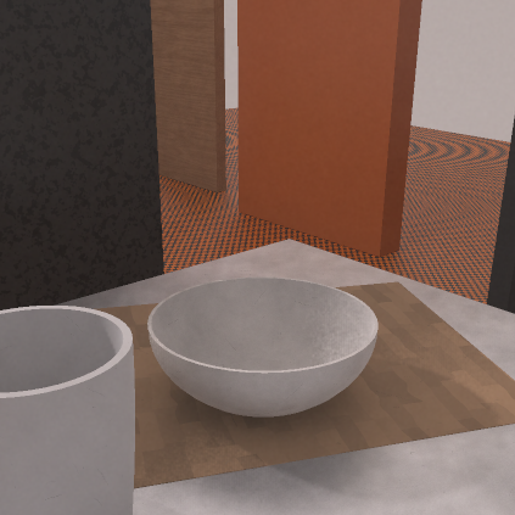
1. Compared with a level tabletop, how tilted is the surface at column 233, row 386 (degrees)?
approximately 79°
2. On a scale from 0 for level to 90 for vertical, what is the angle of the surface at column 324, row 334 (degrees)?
approximately 50°
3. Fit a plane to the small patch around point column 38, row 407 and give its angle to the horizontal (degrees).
approximately 89°
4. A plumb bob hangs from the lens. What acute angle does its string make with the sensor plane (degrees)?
approximately 19°
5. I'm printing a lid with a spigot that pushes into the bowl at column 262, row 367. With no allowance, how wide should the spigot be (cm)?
approximately 15.1 cm
